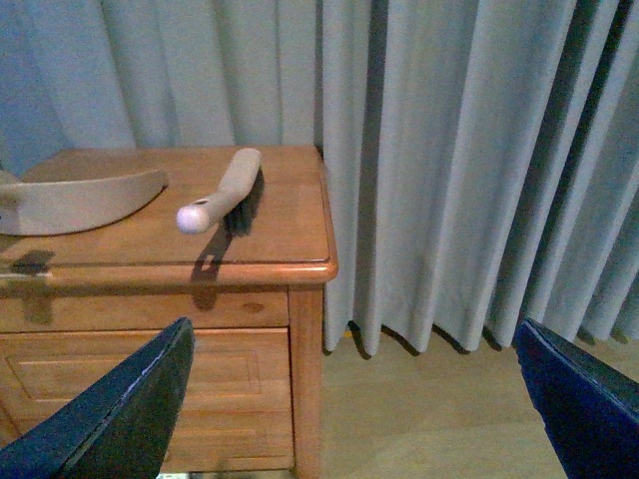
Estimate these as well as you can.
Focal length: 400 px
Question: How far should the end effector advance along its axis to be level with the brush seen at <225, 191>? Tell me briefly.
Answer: 292 millimetres more.

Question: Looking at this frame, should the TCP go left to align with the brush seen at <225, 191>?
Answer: Yes

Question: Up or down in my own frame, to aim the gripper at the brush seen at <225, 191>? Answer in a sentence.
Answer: The gripper should go down.

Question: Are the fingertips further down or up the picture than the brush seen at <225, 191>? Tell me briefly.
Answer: The fingertips are further down in the picture.

